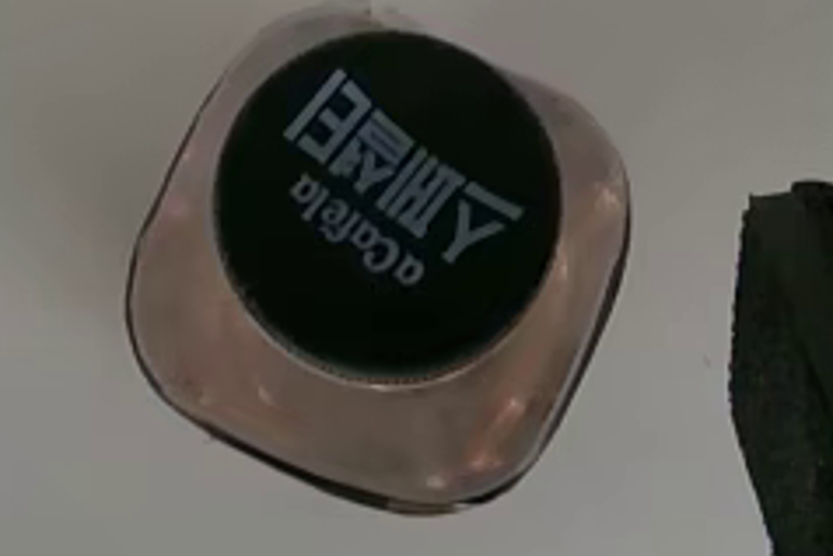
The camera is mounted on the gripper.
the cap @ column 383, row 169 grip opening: 0.040 meters
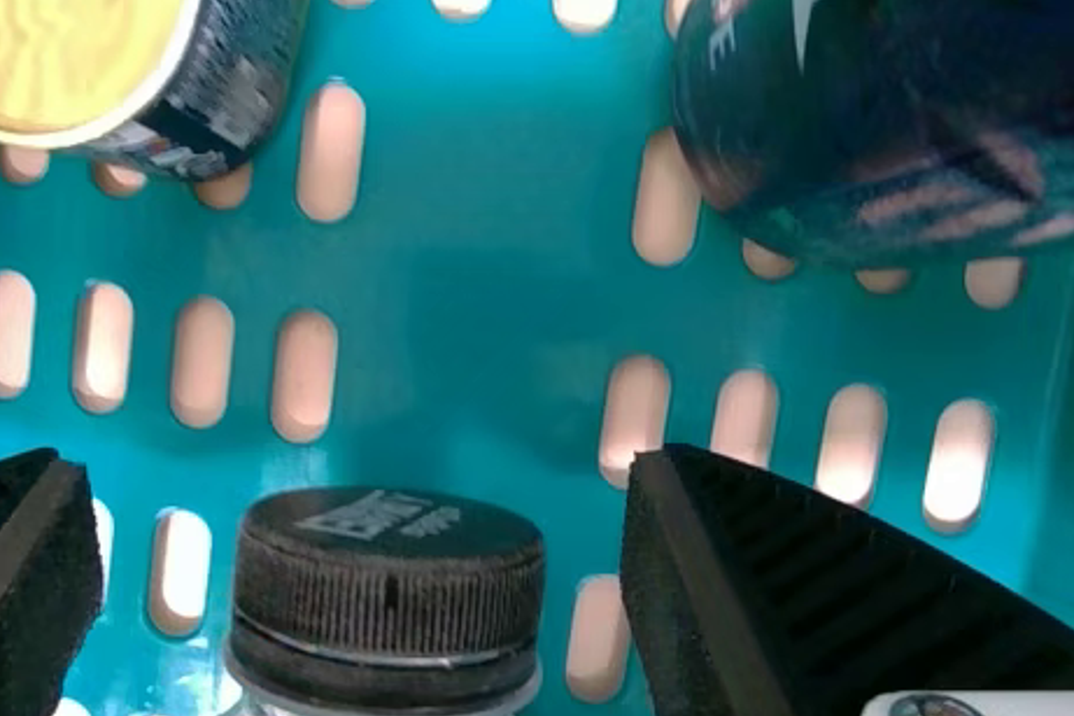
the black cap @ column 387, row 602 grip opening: 0.037 meters
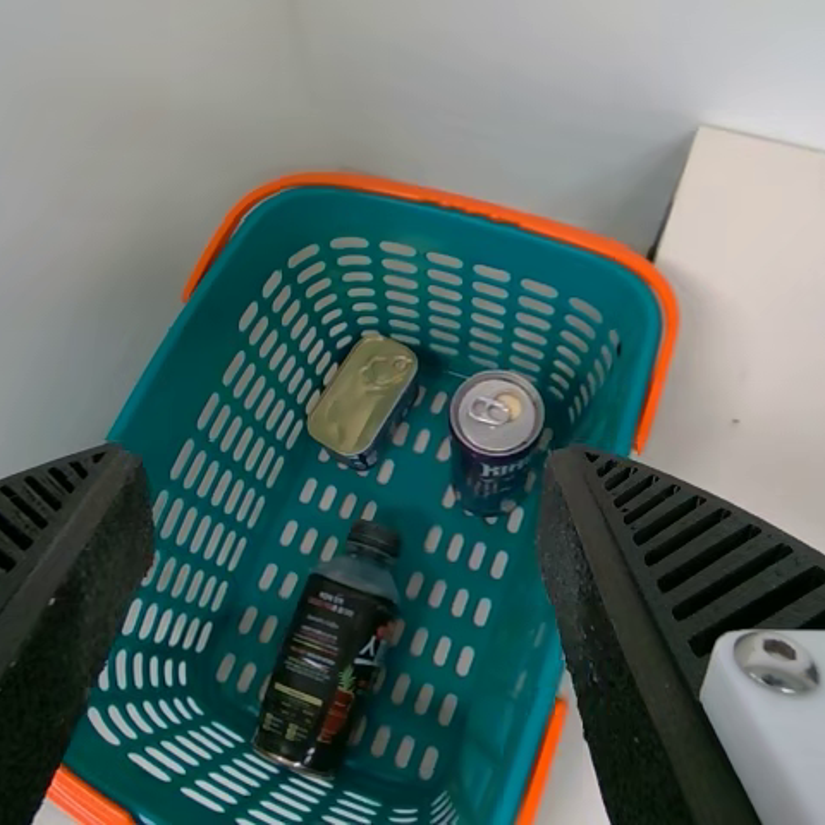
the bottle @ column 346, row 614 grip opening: 0.064 meters
